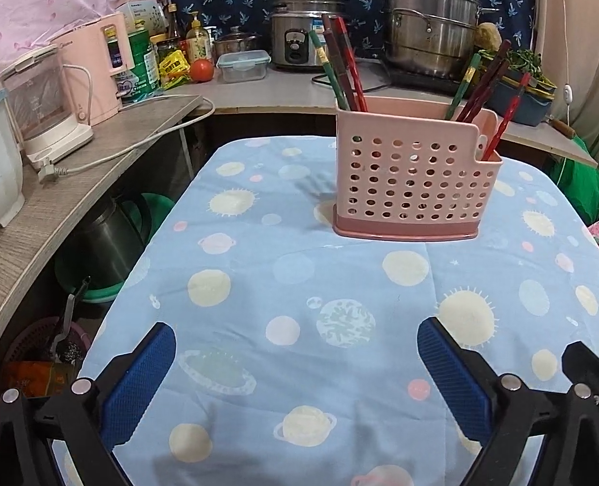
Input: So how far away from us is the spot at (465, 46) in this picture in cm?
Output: 58.3 cm
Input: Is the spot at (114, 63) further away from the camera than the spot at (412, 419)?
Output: yes
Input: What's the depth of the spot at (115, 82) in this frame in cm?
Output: 52.2 cm
